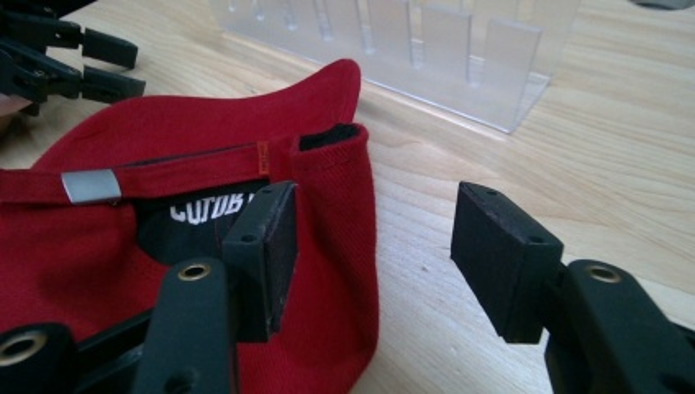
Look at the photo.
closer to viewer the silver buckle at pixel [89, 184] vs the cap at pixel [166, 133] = The silver buckle
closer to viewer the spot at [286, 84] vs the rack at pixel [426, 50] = The rack at pixel [426, 50]
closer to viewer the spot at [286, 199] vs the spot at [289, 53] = The spot at [286, 199]
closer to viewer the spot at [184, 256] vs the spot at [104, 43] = The spot at [184, 256]
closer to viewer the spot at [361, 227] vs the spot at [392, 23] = The spot at [361, 227]
